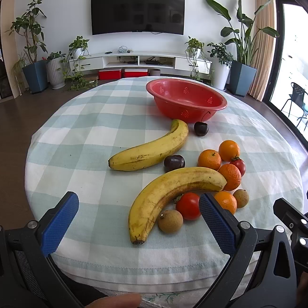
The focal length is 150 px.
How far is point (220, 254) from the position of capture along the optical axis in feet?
0.415

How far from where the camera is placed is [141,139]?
0.863 feet

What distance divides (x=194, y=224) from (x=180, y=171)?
70 millimetres

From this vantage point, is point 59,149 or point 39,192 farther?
point 59,149

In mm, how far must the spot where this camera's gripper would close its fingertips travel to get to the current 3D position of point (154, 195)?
33

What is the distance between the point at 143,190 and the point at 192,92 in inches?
13.23

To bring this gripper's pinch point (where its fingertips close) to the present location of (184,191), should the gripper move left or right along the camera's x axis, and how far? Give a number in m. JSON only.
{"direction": "right", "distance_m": 0.053}

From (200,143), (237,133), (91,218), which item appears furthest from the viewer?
(237,133)

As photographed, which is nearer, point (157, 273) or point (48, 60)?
point (157, 273)

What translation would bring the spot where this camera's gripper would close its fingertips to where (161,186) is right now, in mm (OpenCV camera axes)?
(23, 4, 35)

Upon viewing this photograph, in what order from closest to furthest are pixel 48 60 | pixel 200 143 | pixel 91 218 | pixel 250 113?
pixel 91 218
pixel 200 143
pixel 250 113
pixel 48 60

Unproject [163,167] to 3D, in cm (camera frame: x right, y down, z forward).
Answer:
(1.4, 2.1, 22.0)

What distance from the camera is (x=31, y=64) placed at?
4.277 ft

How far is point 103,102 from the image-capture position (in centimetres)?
35.3

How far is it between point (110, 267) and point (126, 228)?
0.166 feet

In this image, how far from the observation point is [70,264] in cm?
10.2

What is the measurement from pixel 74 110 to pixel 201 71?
1.978 metres

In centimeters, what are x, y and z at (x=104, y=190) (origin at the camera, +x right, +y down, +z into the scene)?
(-6.5, 4.9, 18.2)

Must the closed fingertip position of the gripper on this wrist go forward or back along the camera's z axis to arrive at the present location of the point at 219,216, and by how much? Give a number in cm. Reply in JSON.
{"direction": "back", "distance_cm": 5.1}

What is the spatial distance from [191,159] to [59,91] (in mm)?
2238

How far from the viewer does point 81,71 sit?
1.676 meters

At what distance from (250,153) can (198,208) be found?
0.201 metres

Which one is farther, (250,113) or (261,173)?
(250,113)

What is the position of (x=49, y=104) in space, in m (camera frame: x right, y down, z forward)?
(-1.280, -0.623, 1.400)

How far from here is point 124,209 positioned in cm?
16.6

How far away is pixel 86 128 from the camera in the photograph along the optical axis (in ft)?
0.892

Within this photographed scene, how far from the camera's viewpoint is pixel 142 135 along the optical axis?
0.893 feet
